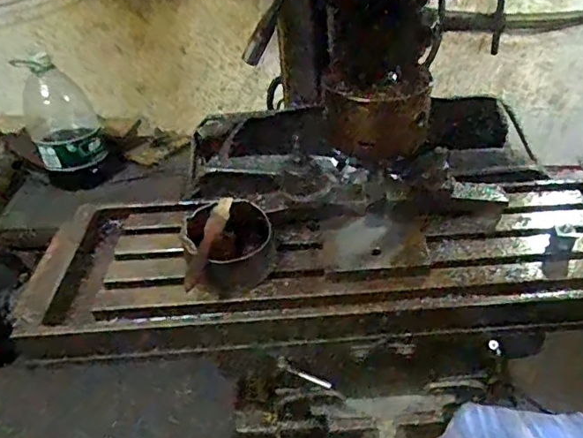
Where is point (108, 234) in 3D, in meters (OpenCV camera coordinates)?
(-0.248, 0.022, 0.753)

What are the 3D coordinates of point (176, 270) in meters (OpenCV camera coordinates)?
(-0.137, 0.063, 0.657)

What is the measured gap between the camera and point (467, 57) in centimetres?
167.4

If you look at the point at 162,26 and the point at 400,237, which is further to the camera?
the point at 162,26

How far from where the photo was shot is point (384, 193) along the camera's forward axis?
0.681 m

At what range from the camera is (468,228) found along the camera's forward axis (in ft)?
2.213

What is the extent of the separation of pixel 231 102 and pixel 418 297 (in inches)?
55.22

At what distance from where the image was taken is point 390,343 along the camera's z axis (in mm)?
617

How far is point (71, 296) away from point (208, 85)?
4.235 ft

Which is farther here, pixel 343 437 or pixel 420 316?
pixel 343 437

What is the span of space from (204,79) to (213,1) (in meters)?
0.281

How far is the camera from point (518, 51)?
5.557ft

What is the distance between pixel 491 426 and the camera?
332mm

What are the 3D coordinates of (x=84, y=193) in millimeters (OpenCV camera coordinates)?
(-604, -73, 1633)

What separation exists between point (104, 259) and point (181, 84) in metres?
1.257

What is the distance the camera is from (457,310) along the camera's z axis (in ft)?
1.928

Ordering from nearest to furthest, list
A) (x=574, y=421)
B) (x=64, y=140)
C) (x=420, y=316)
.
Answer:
(x=574, y=421) < (x=420, y=316) < (x=64, y=140)

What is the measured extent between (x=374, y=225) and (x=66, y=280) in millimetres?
391

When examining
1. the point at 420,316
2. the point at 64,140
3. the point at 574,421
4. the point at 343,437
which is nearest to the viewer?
the point at 574,421

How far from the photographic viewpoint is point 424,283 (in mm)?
605

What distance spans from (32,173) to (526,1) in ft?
5.145

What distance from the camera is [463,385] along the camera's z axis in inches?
26.07

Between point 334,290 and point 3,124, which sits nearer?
point 334,290
